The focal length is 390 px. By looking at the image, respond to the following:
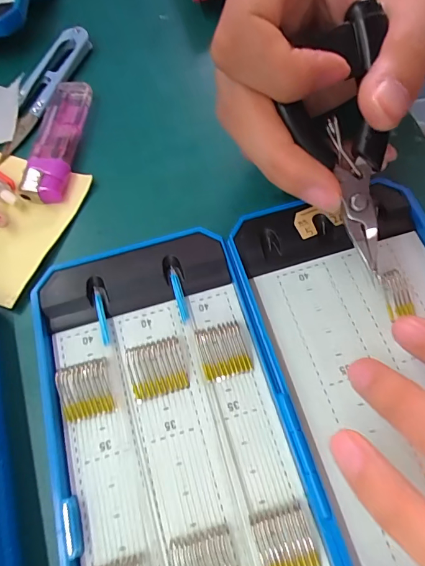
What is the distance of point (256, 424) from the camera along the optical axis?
150 mm

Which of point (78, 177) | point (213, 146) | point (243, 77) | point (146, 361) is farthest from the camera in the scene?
point (213, 146)

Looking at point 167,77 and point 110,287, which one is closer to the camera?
point 110,287

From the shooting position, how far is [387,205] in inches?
7.12

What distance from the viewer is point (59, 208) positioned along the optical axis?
20.5 centimetres

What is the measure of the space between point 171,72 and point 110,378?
0.656 ft

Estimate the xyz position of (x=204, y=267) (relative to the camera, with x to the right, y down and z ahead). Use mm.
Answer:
(-4, -7, 171)

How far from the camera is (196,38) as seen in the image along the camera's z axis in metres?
0.260

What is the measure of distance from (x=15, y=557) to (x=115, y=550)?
3.4 centimetres

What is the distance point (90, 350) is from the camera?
6.50 inches

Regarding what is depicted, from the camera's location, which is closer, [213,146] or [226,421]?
[226,421]

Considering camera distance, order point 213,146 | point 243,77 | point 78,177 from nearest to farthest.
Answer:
point 243,77
point 78,177
point 213,146

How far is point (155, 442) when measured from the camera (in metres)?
0.149

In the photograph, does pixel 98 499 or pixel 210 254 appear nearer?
pixel 98 499

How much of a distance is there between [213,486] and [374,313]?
9.3 cm

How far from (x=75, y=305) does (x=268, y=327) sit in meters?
0.083

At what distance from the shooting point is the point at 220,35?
0.416ft

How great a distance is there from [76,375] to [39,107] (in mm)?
166

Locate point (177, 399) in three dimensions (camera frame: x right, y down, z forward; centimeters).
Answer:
(-1.4, 4.6, 15.5)

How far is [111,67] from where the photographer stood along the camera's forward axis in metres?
0.255

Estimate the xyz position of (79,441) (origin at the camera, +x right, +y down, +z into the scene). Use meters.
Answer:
(-0.051, 0.061, 0.151)

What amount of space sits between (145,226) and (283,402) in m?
0.118

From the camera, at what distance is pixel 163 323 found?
6.63 inches
